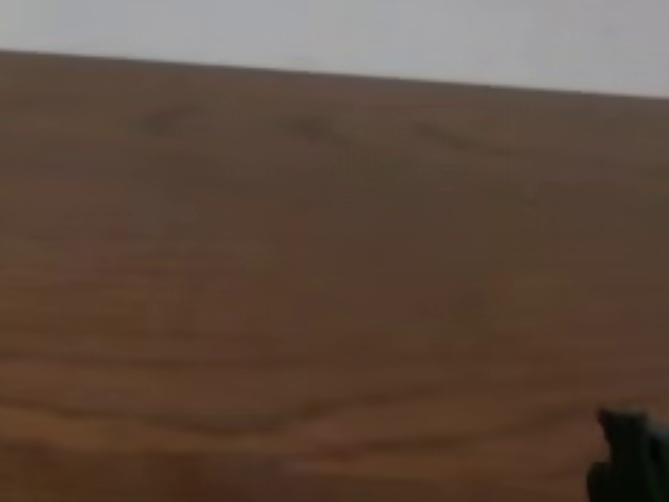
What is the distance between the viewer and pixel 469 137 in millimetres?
582

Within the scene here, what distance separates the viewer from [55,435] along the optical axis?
0.32 metres

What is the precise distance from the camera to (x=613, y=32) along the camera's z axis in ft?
2.06

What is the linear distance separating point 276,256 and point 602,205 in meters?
0.20

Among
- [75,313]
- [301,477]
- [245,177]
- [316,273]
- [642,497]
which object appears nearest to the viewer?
[642,497]

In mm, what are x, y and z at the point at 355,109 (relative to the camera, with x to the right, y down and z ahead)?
(11, -89, 587)

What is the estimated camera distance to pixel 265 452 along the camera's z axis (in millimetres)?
340

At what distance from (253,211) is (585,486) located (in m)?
0.20

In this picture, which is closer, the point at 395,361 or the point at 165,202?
the point at 395,361

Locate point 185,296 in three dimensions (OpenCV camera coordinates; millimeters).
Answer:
(-66, 20, 403)

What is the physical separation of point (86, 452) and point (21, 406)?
0.106ft

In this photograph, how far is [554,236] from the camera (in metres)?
0.50

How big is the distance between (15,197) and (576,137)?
0.35 metres

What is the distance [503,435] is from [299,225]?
14.6 centimetres

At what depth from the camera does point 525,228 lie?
503 millimetres

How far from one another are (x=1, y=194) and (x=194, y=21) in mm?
199

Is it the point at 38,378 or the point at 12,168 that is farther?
the point at 12,168

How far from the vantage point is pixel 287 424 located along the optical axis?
0.35m

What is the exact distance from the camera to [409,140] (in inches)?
22.25

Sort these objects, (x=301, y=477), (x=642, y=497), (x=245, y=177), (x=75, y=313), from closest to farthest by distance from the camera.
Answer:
(x=642, y=497)
(x=301, y=477)
(x=75, y=313)
(x=245, y=177)

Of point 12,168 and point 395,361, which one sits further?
point 12,168

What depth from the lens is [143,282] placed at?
405mm

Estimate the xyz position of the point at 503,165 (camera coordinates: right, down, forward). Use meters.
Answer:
(0.092, -0.050, 0.557)
